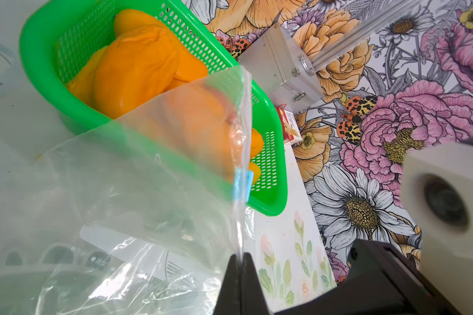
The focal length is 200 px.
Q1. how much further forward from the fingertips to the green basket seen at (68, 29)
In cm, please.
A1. 15.5 cm

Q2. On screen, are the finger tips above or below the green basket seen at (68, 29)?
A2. below

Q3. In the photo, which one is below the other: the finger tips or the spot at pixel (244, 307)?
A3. the spot at pixel (244, 307)

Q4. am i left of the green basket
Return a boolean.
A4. false

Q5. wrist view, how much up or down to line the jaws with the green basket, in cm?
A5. 10.3 cm up

